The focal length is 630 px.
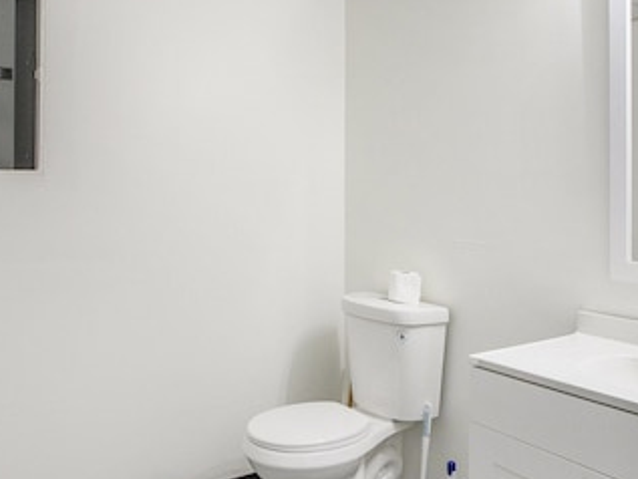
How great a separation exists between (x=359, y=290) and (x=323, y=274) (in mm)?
186

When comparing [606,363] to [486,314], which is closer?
[606,363]

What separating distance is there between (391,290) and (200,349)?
83 centimetres

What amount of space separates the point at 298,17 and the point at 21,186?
4.57 feet

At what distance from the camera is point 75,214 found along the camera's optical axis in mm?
2328

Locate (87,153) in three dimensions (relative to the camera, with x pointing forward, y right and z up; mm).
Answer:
(2343, -860, 320)

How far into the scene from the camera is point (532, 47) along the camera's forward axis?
2.09m

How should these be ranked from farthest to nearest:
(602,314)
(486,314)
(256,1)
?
(256,1)
(486,314)
(602,314)

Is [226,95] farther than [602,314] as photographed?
Yes

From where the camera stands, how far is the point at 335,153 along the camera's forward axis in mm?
2960

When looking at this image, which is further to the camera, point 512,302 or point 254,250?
point 254,250

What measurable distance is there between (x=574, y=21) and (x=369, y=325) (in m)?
1.29

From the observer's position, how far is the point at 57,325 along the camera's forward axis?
231cm

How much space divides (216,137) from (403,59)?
2.78 ft

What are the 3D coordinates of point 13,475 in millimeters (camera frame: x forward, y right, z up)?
(2252, -1073, -827)

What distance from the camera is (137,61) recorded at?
243 centimetres

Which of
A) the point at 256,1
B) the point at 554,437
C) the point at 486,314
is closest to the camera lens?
the point at 554,437

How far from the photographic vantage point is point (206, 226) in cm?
263

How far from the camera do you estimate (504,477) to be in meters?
1.64

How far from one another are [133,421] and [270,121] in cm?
136

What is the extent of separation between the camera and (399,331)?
237cm

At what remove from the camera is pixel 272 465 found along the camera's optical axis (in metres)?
2.09

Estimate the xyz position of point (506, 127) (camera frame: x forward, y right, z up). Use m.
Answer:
(2.19, 0.65, 0.39)
